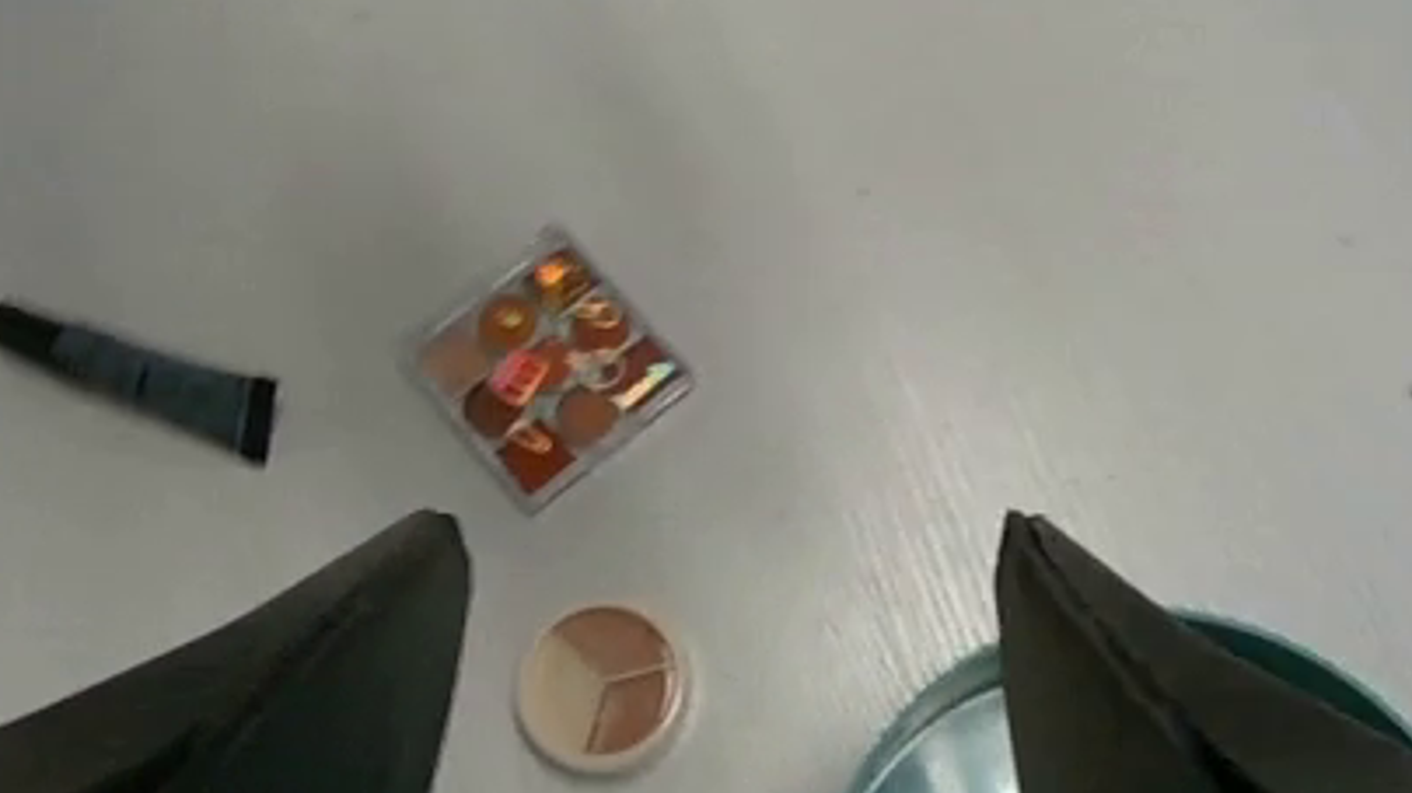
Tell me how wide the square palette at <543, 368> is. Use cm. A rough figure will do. 7
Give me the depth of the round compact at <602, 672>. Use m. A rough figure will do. 0.38
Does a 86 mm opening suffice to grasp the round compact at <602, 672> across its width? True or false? true
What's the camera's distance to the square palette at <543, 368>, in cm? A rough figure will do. 43
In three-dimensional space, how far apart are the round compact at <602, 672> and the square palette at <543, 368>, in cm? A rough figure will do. 10
